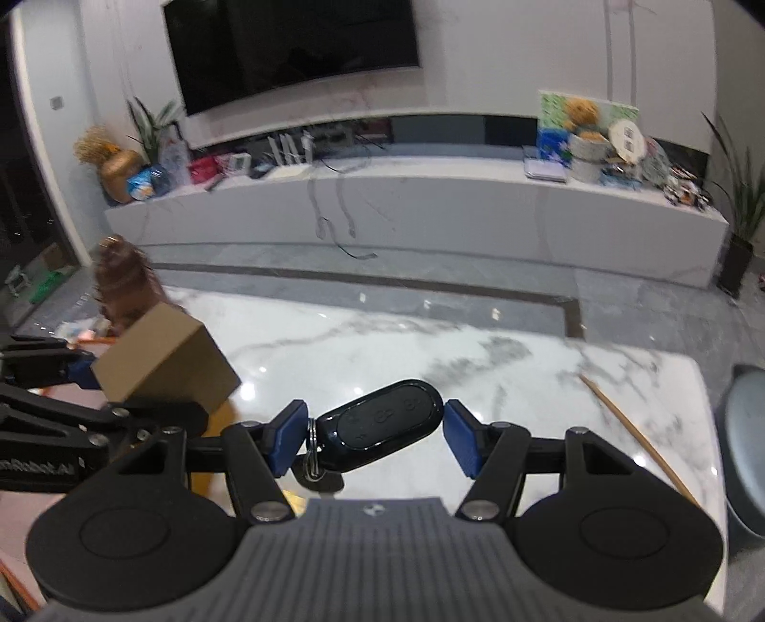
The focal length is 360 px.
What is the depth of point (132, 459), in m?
0.066
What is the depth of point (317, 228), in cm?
145.1
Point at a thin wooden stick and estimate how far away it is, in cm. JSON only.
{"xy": [612, 406], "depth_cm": 30.6}
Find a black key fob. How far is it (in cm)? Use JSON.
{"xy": [378, 424], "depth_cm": 13.8}
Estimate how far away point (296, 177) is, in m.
1.343
